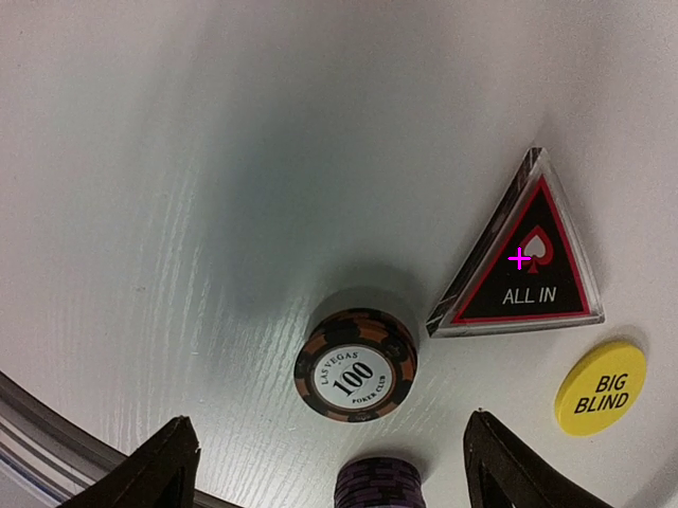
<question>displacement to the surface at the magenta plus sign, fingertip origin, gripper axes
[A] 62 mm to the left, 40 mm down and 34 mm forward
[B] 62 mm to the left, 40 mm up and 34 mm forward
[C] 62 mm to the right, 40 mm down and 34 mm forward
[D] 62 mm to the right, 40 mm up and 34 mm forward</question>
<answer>D</answer>
